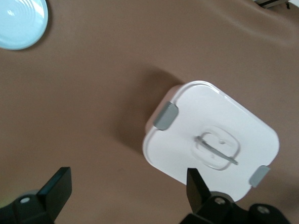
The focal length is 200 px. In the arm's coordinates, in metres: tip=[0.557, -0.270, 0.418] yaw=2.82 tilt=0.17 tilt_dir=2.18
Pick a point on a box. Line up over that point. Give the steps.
Box: pixel (213, 138)
Where the gripper would land: (117, 99)
Gap right in the image ≈ 0.223 m
Gap up in the image ≈ -0.081 m
Image right, in the arm's axes = (cos(yaw), sin(yaw)) = (cos(2.82), sin(2.82)) = (-0.949, 0.316)
Image up, in the arm's axes = (-sin(yaw), cos(yaw)) = (-0.316, -0.949)
Move = gap right × image right + gap up × image up = 0.223 × (-0.949, 0.316) + (-0.081) × (-0.316, -0.949) = (-0.186, 0.147) m
Target = tip + move = (0.557, -0.270) + (-0.186, 0.147) = (0.371, -0.123) m
Length of the move = √((-0.186)² + 0.147²) = 0.237 m
Already lined up (within 0.02 m)? 0.237 ≥ 0.02, so no
